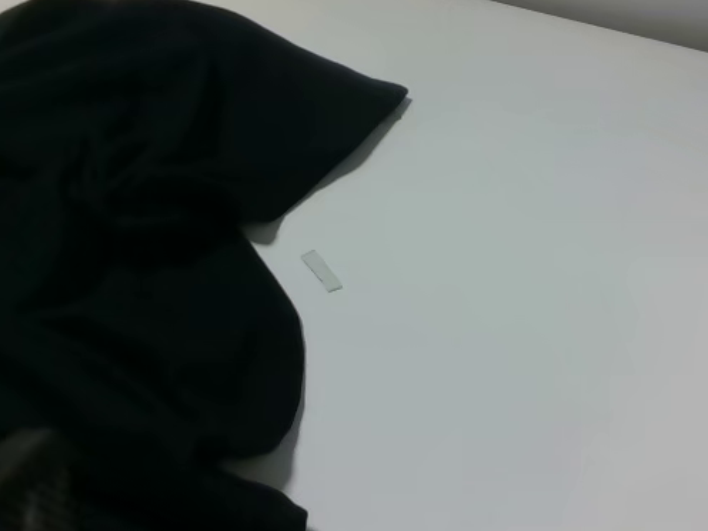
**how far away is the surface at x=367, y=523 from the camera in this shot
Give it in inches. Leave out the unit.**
15.3

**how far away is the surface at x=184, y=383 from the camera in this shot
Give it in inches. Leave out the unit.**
16.5

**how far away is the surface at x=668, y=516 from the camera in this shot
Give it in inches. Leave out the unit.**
15.8

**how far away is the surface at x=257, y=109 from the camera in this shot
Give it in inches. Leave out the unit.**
21.5

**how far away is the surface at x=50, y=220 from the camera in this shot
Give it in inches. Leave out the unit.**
18.5

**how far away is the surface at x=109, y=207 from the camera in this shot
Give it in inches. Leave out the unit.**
19.0

